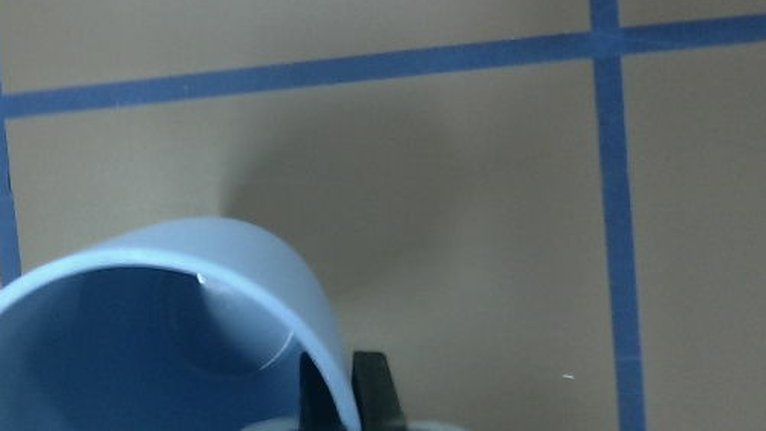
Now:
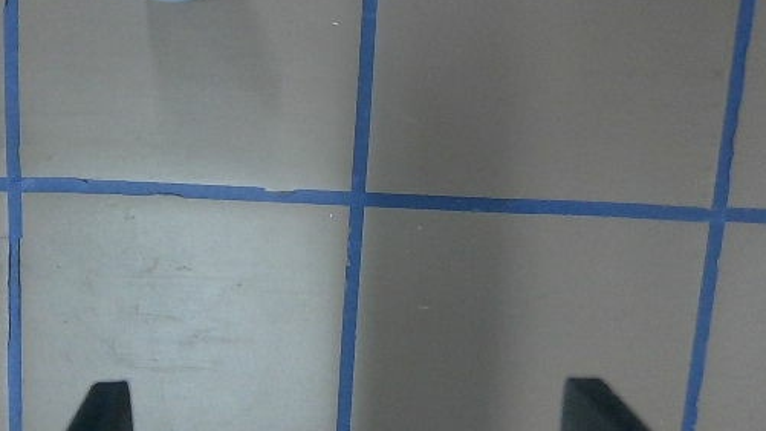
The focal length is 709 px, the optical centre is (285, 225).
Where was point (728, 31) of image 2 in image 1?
out of view
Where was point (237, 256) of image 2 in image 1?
out of view
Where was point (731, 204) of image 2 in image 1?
out of view
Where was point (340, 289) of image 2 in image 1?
out of view
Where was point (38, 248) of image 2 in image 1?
out of view
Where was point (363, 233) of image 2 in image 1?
out of view
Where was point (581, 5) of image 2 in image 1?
out of view
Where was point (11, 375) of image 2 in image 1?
out of view
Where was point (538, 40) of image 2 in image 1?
out of view
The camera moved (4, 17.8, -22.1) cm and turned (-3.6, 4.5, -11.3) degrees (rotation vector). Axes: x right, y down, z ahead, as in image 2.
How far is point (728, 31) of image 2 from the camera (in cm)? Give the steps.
Match in image 1: out of view, so can't triangulate
Estimated depth ~ 46.9 cm
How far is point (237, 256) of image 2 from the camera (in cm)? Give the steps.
Match in image 1: out of view, so can't triangulate
Estimated depth ~ 49.6 cm
